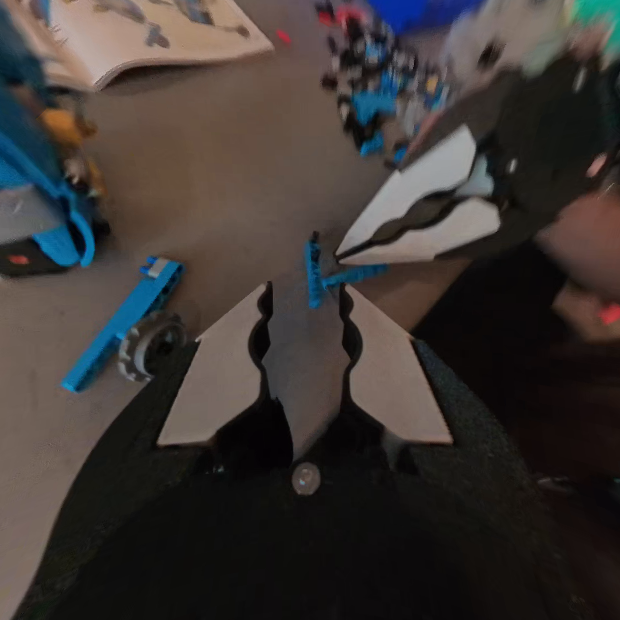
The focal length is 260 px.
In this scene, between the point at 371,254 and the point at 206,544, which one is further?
the point at 371,254

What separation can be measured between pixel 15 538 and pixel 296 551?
0.531ft

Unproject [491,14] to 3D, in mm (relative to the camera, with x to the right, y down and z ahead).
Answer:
(385, -628, 552)

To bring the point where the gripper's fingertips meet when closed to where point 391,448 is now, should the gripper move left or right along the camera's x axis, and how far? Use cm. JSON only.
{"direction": "right", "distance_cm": 2.0}

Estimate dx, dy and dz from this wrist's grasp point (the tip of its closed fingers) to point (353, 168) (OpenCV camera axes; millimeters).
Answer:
(45, -132, 116)

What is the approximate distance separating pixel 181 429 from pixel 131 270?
0.142 meters

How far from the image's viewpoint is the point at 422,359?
0.280ft

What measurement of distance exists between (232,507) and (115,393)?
13.6 cm

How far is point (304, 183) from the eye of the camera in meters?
0.239

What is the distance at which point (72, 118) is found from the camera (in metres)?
0.102

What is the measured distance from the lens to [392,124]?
0.313m

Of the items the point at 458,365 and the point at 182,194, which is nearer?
the point at 182,194

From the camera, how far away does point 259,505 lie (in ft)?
0.156

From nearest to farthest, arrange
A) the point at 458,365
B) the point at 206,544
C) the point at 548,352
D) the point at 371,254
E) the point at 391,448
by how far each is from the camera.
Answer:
the point at 206,544 < the point at 391,448 < the point at 371,254 < the point at 458,365 < the point at 548,352

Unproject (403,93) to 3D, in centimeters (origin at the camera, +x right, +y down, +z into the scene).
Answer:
(12.0, -27.9, 33.6)

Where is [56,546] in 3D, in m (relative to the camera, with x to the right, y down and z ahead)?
(-0.045, 0.042, 0.046)

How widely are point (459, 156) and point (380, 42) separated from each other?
1.060 ft

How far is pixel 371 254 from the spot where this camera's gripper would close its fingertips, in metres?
0.053

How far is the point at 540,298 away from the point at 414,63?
350 millimetres

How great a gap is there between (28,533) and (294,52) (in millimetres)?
433

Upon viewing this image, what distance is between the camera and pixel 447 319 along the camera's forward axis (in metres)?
0.235

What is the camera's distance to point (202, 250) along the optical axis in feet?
0.613

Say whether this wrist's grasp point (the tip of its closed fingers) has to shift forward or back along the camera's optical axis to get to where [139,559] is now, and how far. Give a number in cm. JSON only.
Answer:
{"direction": "back", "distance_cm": 11.1}

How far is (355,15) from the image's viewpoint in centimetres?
34.3

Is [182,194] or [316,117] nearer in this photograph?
[182,194]

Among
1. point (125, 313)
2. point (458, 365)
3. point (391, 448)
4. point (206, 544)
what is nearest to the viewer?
point (206, 544)

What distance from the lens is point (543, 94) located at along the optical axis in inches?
5.32
